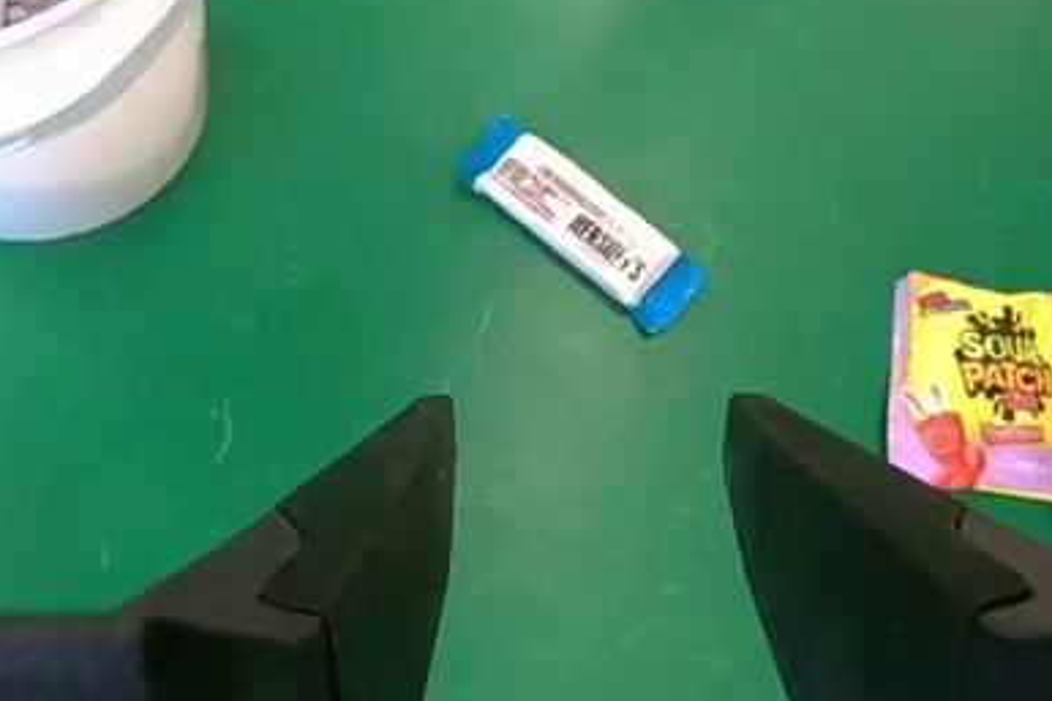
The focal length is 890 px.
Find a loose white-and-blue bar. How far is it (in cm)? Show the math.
Position in the image: (584, 227)
Edge pixels: (478, 139), (683, 307)
Size in the image = √((683 − 478)² + (307 − 139)²) = 265 px
Actual size ≈ 9.5 cm
Distance = focal length × actual size / size in the image = 890 × 9.5 / 265 = 31.9 cm
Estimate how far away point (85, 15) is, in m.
0.202
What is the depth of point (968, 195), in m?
0.351
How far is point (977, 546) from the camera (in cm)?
6.7
